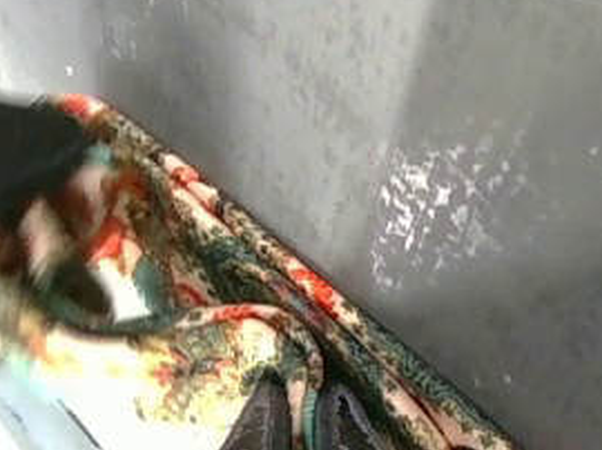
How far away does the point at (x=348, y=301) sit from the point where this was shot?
13.3 centimeters
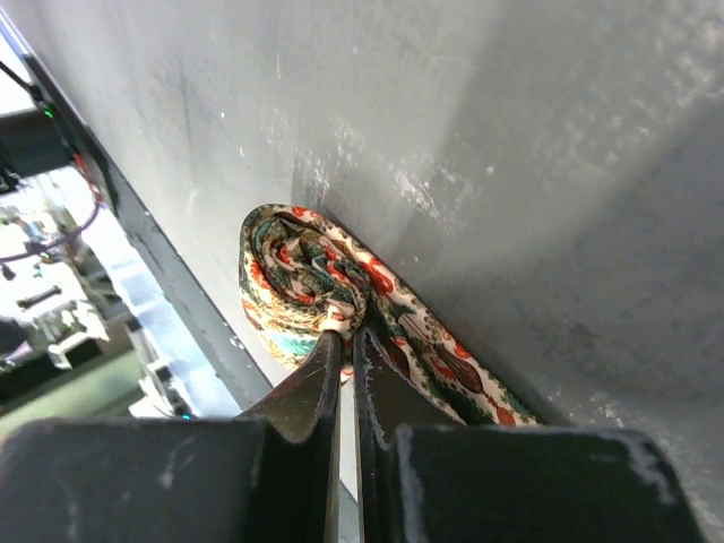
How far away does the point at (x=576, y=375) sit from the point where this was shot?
9.8 centimeters
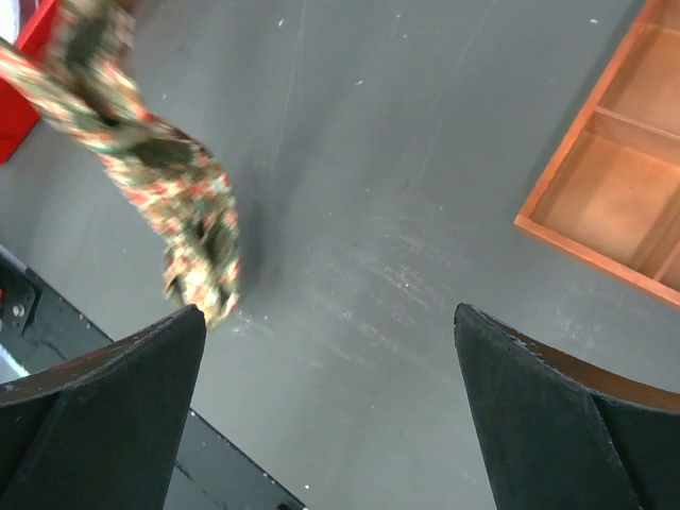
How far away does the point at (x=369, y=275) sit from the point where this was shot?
37.1 centimeters
